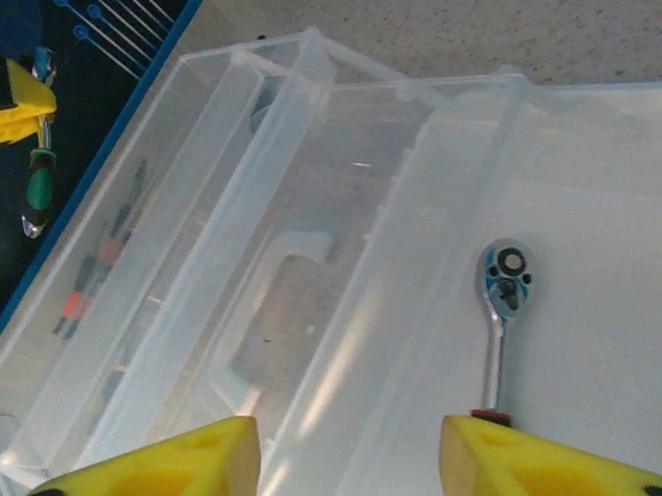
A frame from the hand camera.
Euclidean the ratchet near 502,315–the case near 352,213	13.9 centimeters.
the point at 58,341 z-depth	25.8 centimeters.
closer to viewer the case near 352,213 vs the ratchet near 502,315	The ratchet.
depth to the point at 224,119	24.8 centimeters.
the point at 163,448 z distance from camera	7.5 centimeters.
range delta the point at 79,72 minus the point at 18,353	43.3 centimeters.
